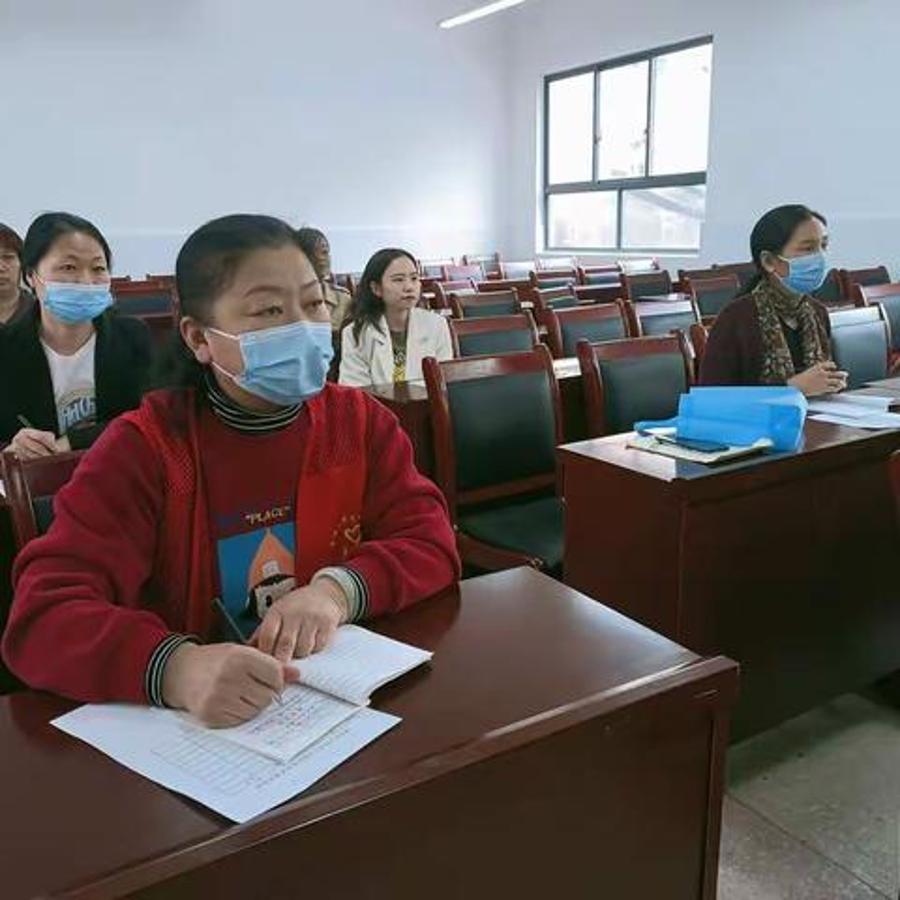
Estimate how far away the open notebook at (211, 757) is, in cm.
78.9
